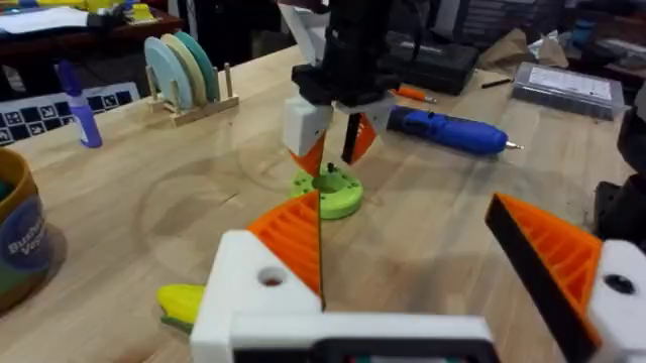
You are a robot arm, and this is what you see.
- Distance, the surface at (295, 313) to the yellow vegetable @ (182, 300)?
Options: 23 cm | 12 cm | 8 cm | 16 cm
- 23 cm
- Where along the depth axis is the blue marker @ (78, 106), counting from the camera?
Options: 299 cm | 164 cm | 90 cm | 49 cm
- 49 cm
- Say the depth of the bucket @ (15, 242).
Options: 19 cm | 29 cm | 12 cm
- 29 cm
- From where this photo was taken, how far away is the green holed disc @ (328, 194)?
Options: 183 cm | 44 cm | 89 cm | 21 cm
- 44 cm
